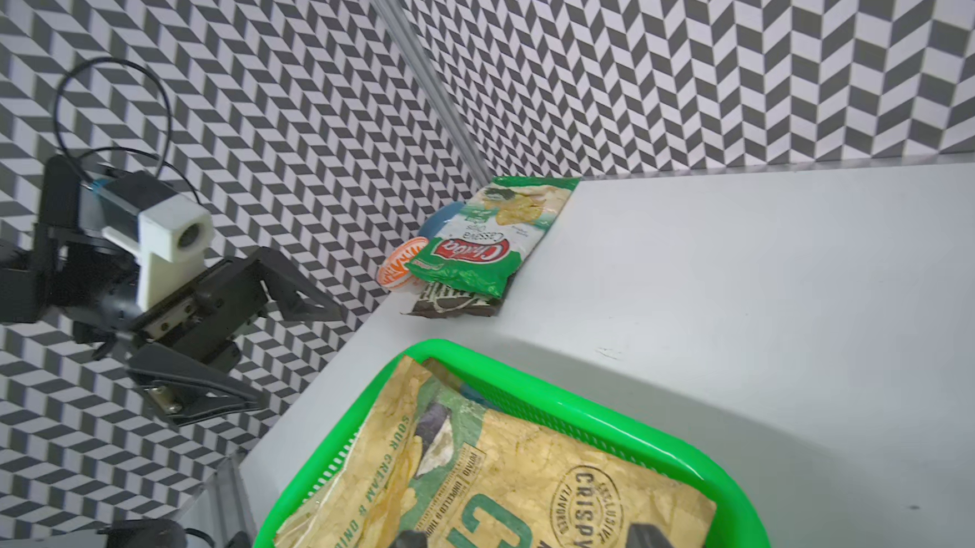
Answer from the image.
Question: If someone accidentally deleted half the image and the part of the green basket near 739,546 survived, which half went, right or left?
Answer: left

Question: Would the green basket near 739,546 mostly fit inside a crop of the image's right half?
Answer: yes

